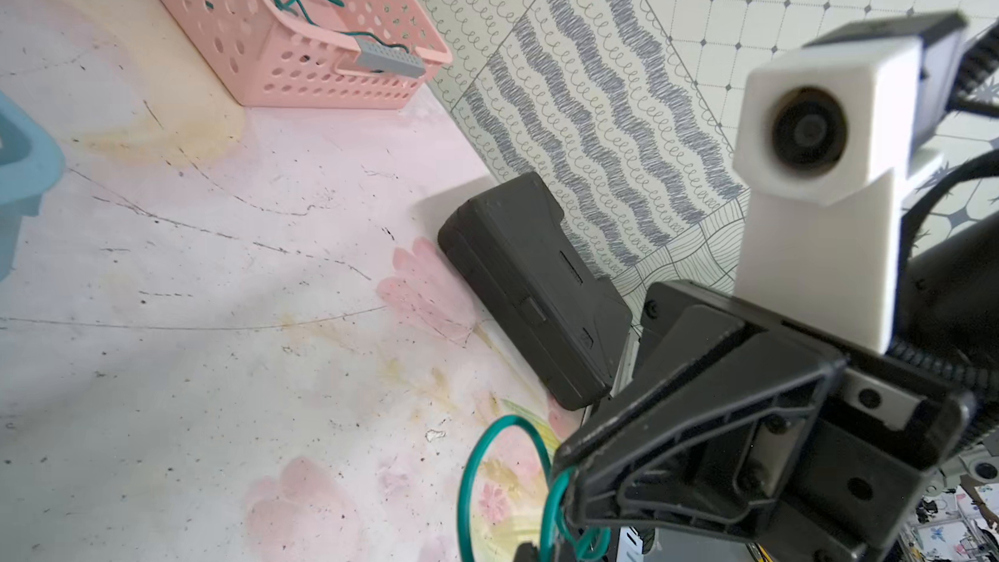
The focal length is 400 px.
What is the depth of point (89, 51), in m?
0.24
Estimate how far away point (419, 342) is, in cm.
33.6
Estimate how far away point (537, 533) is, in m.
0.34
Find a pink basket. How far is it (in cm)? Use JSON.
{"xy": [282, 62], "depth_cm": 28.6}
